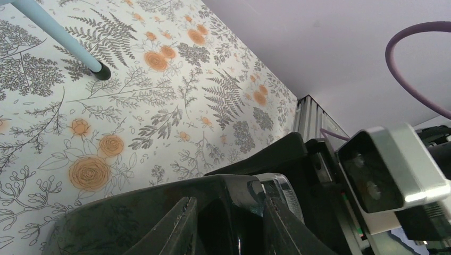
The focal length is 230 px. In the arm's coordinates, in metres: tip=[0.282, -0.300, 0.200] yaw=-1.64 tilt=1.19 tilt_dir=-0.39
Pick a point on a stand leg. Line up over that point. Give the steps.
Stand leg: at (75, 50)
Spot straight below the gripper: (230, 210)
Error right in the picture ~ -0.101 m
Error up in the picture ~ 0.173 m
Picture right, in the arm's axes = (cos(yaw), sin(yaw)) = (cos(-1.64), sin(-1.64)) = (-0.069, -0.998)
Picture up, in the arm's axes = (-sin(yaw), cos(yaw)) = (0.998, -0.069)
Move = error right * picture right + error up * picture up = -0.101 * (-0.069, -0.998) + 0.173 * (0.998, -0.069) = (0.180, 0.089) m
Target = tip + move = (0.282, -0.300) + (0.180, 0.089) = (0.462, -0.211) m
Length of the move = sqrt(0.180**2 + 0.089**2) = 0.201 m
Lined up to begin with (within 0.02 m)? 0.201 >= 0.02, so no
